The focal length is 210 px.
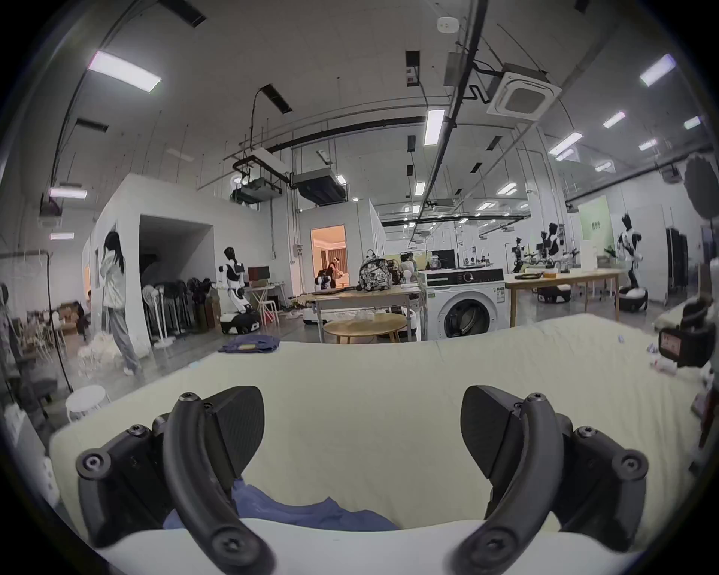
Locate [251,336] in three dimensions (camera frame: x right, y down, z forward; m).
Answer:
(-0.567, 0.252, 1.009)

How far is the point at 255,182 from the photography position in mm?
4695

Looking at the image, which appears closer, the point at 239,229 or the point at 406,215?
the point at 239,229

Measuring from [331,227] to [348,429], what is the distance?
21.421ft

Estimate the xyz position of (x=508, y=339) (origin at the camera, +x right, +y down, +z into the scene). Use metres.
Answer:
(0.627, 0.216, 0.743)

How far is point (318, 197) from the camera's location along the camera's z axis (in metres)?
5.655

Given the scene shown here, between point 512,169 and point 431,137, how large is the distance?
4621mm

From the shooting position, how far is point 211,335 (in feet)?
10.804

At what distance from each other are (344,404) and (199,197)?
5.333 metres

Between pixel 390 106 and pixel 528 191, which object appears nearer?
pixel 390 106

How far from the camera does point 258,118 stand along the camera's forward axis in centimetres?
385.8

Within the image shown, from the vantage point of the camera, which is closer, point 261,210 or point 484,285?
point 484,285

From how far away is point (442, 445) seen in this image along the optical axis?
12.33 inches

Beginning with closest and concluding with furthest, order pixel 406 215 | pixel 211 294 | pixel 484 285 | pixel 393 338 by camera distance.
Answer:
pixel 484 285, pixel 393 338, pixel 211 294, pixel 406 215

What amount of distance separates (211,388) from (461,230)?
8.449 meters

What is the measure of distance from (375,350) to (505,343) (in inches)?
21.50

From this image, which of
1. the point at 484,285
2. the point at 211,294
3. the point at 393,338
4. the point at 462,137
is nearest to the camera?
the point at 484,285

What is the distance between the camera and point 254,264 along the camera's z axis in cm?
547.4

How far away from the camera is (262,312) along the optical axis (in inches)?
159.21

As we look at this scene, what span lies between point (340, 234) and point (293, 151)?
10.295 ft

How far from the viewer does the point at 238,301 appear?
3.357 meters

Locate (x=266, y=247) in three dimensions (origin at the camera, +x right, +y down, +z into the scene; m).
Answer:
(-2.834, -1.234, 6.018)

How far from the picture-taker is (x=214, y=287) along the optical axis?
318.6 centimetres
